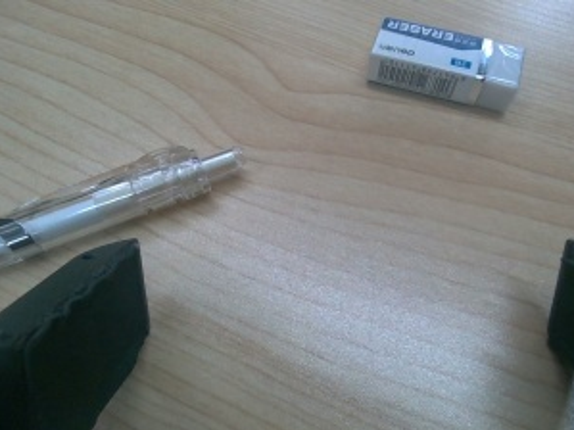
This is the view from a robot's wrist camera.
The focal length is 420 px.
true width of the white eraser at <434, 62> = 1.9 cm
length (the white eraser at <434, 62>) = 4.2 cm
range to the white eraser at <434, 62> = 12.0 cm
